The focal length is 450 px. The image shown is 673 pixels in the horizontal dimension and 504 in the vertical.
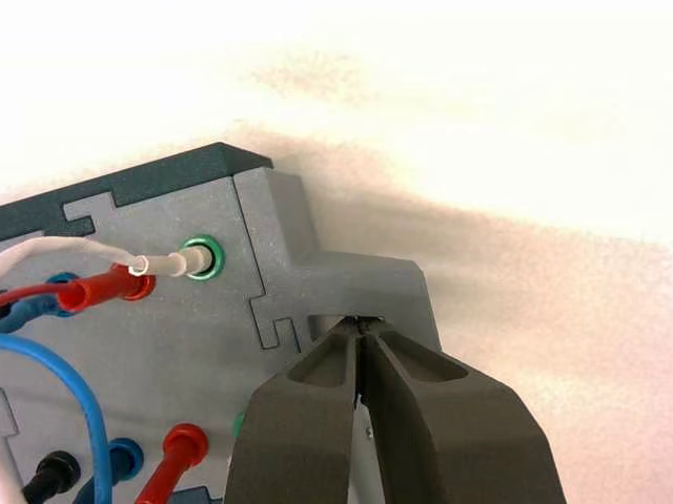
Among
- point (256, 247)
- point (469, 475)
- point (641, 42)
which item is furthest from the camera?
point (641, 42)

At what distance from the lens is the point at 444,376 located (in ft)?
0.303

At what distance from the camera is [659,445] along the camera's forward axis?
0.221 metres

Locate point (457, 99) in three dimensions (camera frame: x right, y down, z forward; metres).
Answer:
(0.055, -0.070, 0.204)

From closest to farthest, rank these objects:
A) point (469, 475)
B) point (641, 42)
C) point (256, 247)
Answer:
point (469, 475)
point (256, 247)
point (641, 42)

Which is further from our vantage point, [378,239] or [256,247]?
[378,239]

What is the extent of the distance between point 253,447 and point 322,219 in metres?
0.152

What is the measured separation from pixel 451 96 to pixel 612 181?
0.084m

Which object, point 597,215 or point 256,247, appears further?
point 597,215

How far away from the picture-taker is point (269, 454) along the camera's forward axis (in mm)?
69

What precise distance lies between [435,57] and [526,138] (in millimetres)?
56

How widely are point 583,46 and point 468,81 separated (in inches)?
2.05

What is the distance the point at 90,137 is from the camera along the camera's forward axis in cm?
21.5

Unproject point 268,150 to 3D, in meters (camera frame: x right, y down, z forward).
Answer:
(-0.032, -0.048, 0.212)

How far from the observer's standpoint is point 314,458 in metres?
0.069

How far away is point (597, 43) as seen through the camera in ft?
0.649

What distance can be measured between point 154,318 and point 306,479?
0.302 feet

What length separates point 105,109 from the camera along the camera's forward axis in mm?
213

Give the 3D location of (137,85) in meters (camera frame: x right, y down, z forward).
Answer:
(-0.095, -0.079, 0.211)

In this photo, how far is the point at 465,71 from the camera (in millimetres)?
202

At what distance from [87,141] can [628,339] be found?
279 mm

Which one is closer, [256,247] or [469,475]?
[469,475]

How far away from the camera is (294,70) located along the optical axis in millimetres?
206
